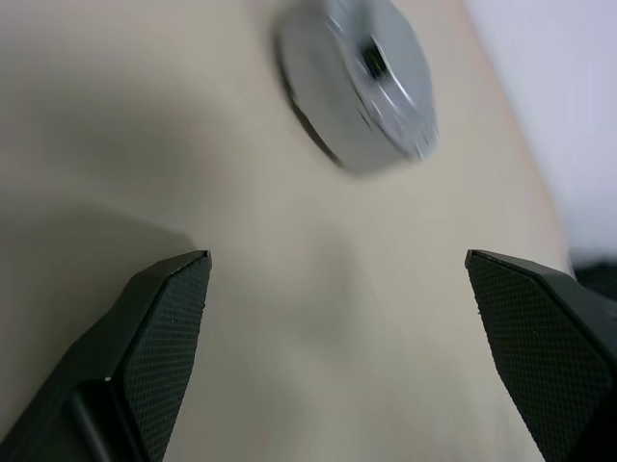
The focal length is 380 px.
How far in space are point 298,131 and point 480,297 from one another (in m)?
0.099

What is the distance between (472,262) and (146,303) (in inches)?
3.15

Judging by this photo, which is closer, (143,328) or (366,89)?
(143,328)

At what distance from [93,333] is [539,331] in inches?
3.07

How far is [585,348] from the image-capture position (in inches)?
2.29

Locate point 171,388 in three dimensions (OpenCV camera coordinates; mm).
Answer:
(-26, 30, 73)

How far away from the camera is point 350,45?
5.40 inches

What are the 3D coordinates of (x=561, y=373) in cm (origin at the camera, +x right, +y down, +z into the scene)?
(4.2, 2.4, 6.3)

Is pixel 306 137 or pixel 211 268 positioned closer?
pixel 211 268

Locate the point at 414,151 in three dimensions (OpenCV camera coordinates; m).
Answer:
(0.044, -0.035, 0.161)

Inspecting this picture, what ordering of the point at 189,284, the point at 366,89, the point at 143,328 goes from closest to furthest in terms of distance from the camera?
1. the point at 143,328
2. the point at 189,284
3. the point at 366,89

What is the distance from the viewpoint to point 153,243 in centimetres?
10.0

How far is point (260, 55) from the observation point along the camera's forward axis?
15.3 cm

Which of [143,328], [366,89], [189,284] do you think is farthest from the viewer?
[366,89]

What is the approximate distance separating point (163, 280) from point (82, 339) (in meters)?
0.017

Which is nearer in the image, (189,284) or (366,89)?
(189,284)

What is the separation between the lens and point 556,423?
0.214 feet

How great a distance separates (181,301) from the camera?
79 millimetres

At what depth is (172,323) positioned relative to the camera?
0.239ft

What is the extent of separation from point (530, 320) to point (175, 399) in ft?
0.232

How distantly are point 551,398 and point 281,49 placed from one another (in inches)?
6.14

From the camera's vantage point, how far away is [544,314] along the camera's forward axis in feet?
0.224

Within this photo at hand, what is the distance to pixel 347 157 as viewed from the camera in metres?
0.172
